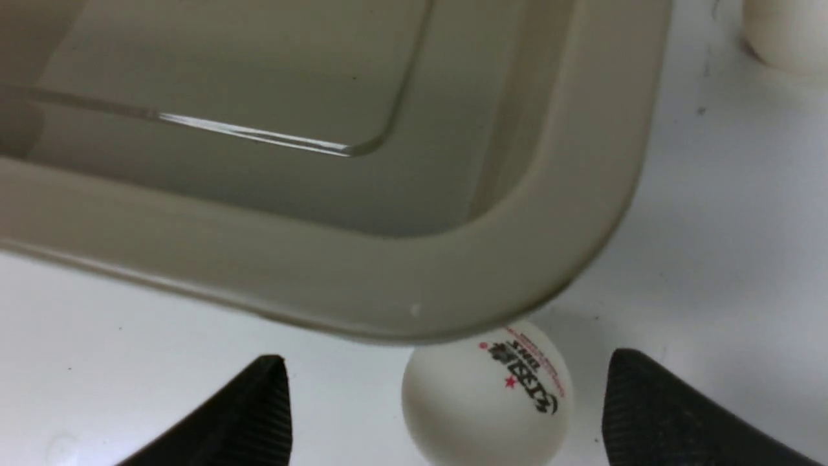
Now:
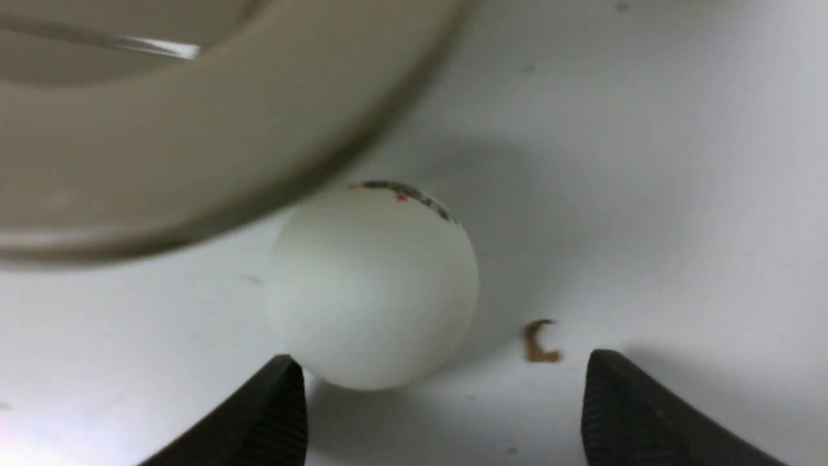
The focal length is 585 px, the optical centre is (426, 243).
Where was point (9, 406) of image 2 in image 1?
hidden
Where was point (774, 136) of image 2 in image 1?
out of view
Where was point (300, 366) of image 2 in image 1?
on the gripper
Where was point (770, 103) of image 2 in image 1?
out of view
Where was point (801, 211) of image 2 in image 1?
out of view
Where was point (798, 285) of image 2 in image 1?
out of view
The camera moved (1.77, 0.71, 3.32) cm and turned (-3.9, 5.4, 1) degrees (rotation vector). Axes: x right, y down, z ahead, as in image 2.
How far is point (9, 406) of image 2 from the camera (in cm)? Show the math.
Match in image 1: hidden, so can't triangulate
Estimated depth ≈ 12.9 cm
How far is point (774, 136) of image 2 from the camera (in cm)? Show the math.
Match in image 1: out of view, so can't triangulate
Estimated depth ≈ 14.4 cm
